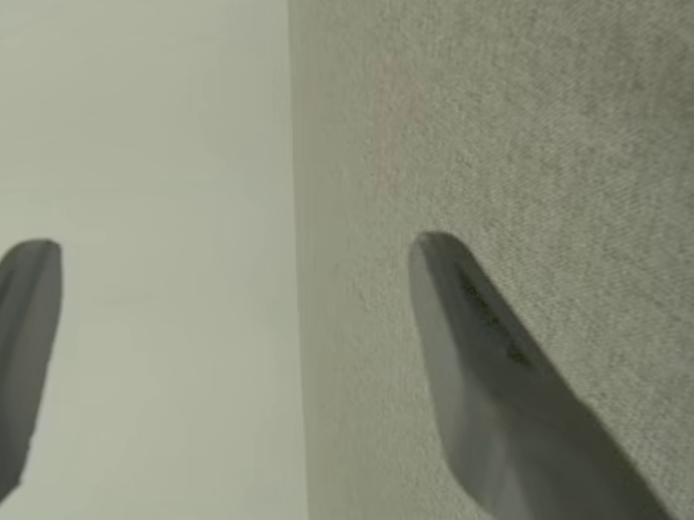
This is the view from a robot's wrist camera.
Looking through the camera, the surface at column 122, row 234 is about 57.6 cm away.
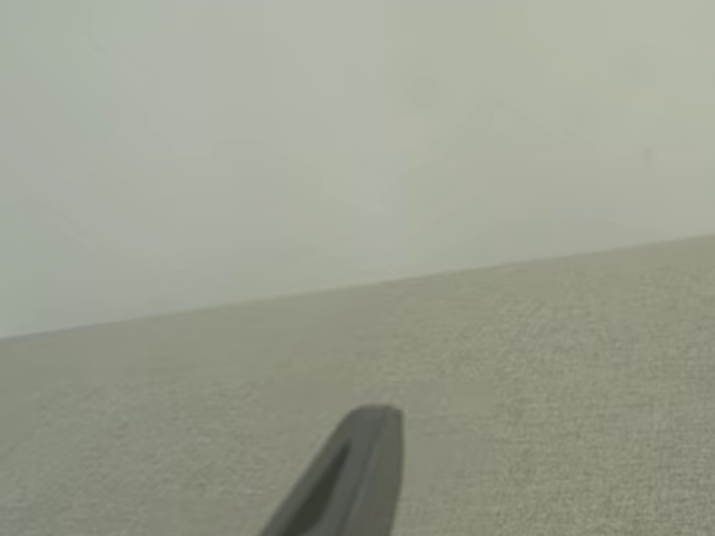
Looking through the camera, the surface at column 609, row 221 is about 61.9 cm away.
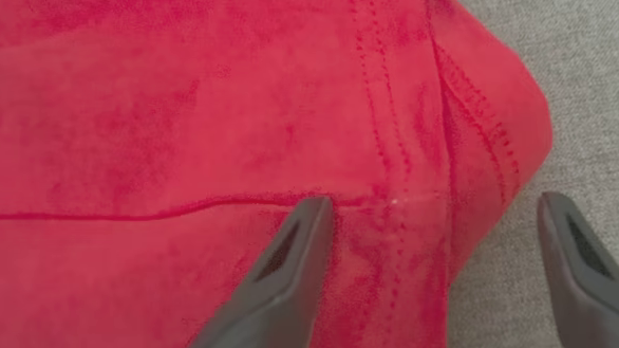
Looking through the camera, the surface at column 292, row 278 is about 9.1 cm away.
